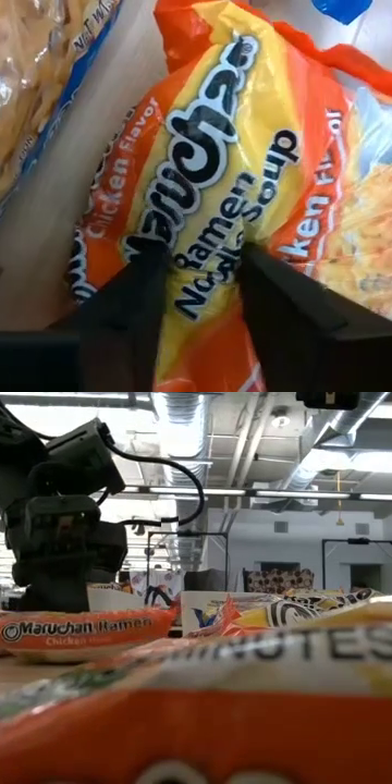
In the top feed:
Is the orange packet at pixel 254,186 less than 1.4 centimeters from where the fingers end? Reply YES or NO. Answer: NO.
